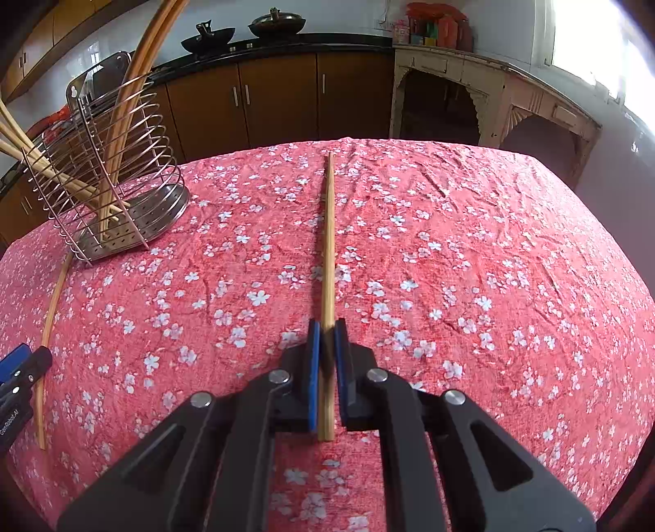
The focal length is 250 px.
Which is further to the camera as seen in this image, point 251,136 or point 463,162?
point 251,136

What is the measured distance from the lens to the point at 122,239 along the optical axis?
17.0 cm

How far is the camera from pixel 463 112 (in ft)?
3.654

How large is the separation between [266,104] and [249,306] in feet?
4.130

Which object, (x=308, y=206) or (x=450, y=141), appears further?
(x=450, y=141)

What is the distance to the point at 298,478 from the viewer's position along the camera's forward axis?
0.082m

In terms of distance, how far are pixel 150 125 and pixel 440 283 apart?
1461mm

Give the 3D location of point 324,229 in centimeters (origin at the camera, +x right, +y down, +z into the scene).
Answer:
(-0.2, -2.7, 18.3)

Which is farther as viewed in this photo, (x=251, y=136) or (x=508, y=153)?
(x=251, y=136)

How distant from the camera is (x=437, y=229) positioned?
187 mm

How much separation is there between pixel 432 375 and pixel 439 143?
0.337m

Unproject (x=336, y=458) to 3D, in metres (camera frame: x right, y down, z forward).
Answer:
(0.005, 0.086, 0.089)

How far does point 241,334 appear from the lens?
0.130 meters

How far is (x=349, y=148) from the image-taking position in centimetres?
28.1

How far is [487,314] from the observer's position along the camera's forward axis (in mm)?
135

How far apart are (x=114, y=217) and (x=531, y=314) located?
371mm

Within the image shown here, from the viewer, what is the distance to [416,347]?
0.409 ft

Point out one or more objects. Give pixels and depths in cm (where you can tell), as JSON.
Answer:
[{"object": "holder", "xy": [122, 172]}, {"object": "pale wooden sideboard", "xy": [491, 94], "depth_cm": 47.3}]
